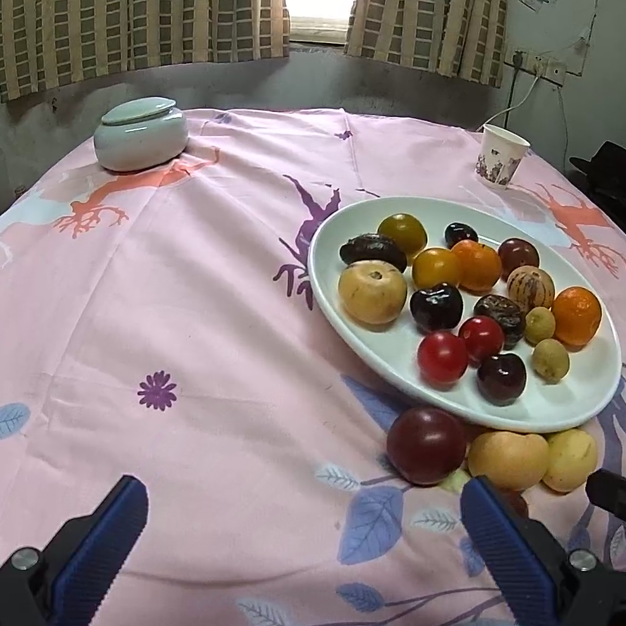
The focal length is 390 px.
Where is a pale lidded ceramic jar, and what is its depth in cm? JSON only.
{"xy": [141, 133], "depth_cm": 41.2}
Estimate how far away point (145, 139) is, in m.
0.419
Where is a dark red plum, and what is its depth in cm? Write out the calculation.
Pixel: (425, 445)
Edge pixels: (405, 480), (446, 412)
Apparent size = √((446 - 405)² + (480 - 412)²) = 79 px
True size ≈ 3.9 cm
Depth = focal length · true size / apparent size = 390 · 3.9 / 79 = 19.3 cm
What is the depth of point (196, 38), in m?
0.680
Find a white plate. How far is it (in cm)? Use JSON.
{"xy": [582, 401], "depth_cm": 21.4}
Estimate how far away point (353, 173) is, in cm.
45.3
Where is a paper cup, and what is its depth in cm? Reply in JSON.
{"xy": [502, 154], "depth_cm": 42.5}
